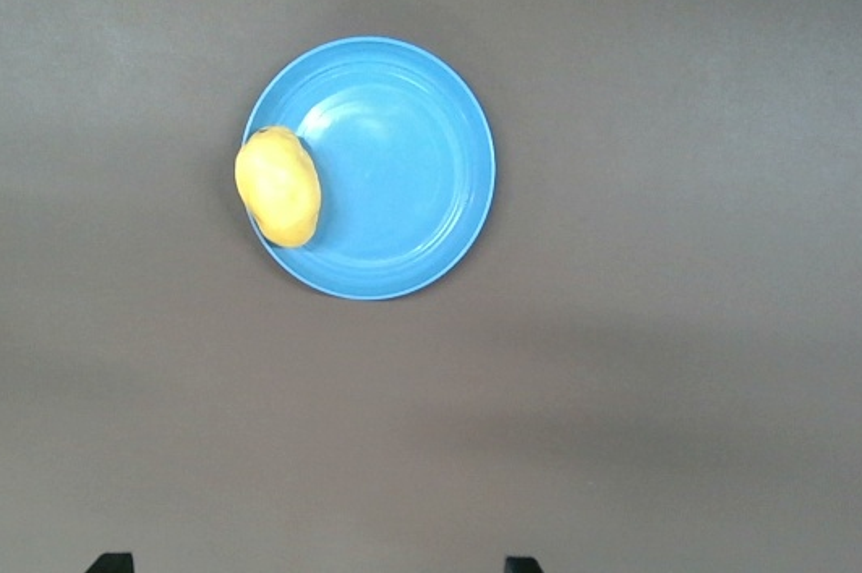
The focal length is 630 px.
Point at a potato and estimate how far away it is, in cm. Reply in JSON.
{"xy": [279, 188], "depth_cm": 45.4}
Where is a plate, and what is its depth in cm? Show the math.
Pixel: (404, 162)
Opposite edges: (357, 38), (384, 298)
Size in pixels = √((384 − 357)² + (298 − 38)²) = 261 px
Real size ≈ 20.3 cm
Depth = focal length × real size / size in pixels = 630 × 20.3 / 261 = 49.0 cm
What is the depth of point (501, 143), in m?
0.505
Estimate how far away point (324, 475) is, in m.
0.590
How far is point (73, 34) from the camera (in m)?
0.488
